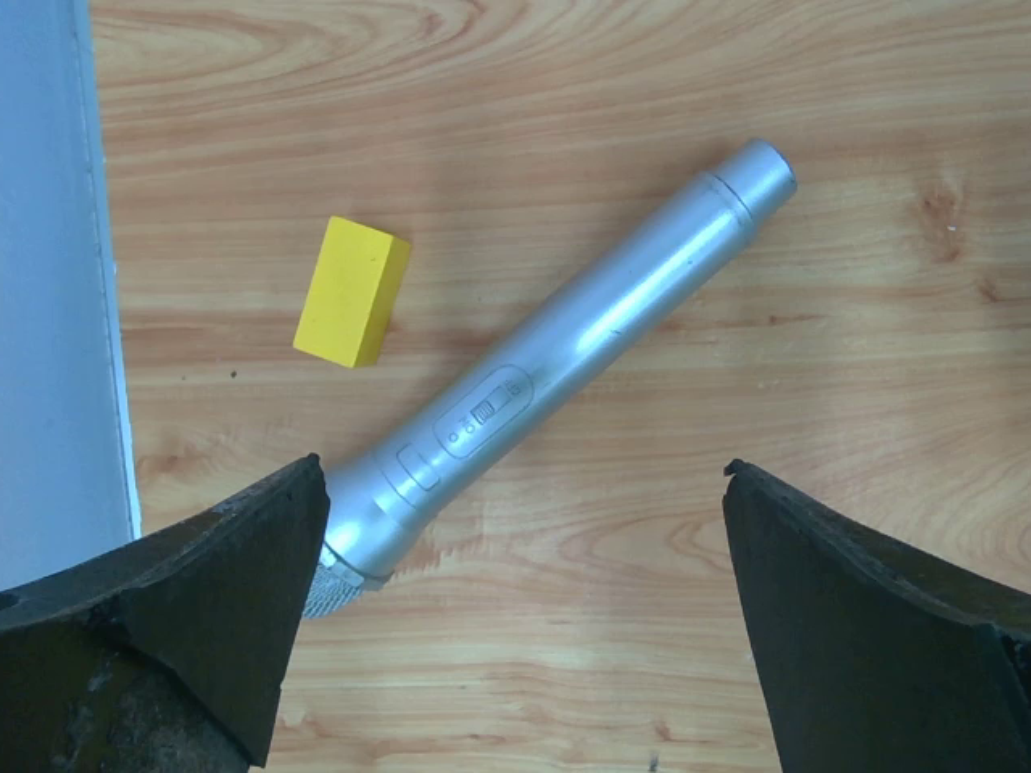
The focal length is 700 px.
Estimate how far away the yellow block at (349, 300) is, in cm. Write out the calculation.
Actual size ≈ 4.9 cm
Opposite edges: (331, 360), (372, 229)
Apparent size = sqrt((372 - 331)^2 + (360 - 229)^2) = 137 px
Distance = focal length * actual size / apparent size = 700 * 4.9 / 137 = 25.0 cm
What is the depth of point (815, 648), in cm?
10.3
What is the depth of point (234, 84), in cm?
27.1
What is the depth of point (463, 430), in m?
0.237
